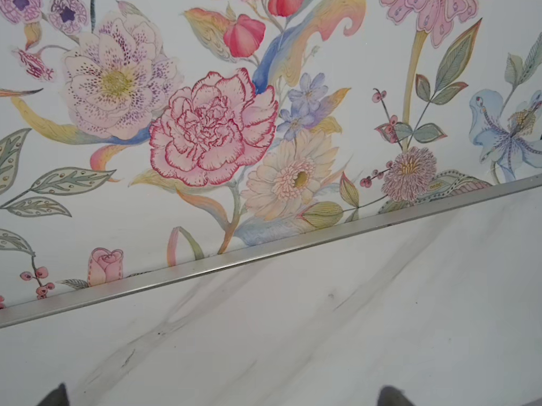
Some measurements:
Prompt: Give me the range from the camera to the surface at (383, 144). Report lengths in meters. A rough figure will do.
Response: 0.53 meters

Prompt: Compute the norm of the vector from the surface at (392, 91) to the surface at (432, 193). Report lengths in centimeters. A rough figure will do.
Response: 20 centimeters

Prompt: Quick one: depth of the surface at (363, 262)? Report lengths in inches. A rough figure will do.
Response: 19 inches

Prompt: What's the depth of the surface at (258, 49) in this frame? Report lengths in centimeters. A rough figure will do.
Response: 39 centimeters

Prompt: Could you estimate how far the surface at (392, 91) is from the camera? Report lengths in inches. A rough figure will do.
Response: 19 inches

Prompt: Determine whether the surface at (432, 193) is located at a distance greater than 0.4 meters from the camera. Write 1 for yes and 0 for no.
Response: 1

